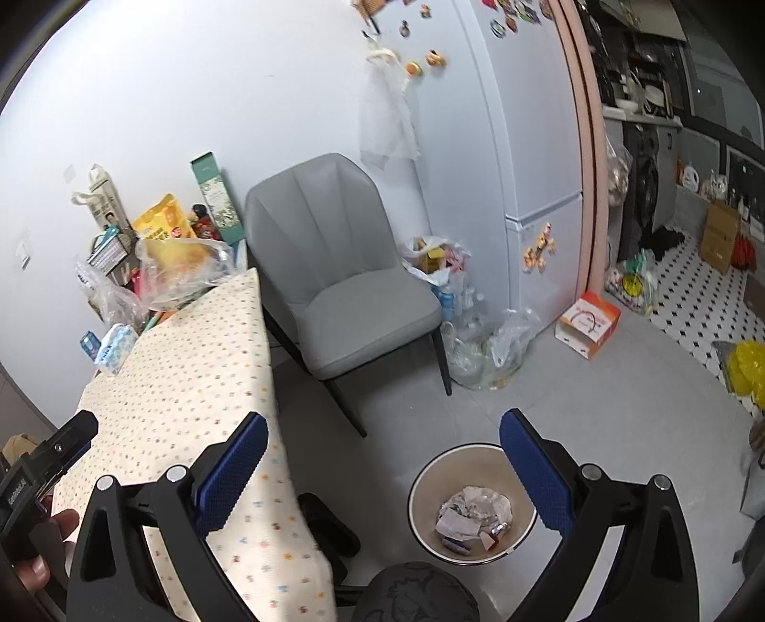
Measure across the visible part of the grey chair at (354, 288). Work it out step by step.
Real size ~ 42.9 cm
Edges: (294, 321), (401, 263)
Size in pixels = sqrt((401 - 294)**2 + (321 - 263)**2) = 122 px
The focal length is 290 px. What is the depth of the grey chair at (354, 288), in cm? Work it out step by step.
Depth = focal length * real size / size in pixels = 290 * 42.9 / 122 = 102.0 cm
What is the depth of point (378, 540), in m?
0.762
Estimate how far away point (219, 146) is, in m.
0.779
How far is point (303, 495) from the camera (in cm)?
89.8
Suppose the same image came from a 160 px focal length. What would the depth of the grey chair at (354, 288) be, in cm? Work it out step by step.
Depth = focal length * real size / size in pixels = 160 * 42.9 / 122 = 56.3 cm
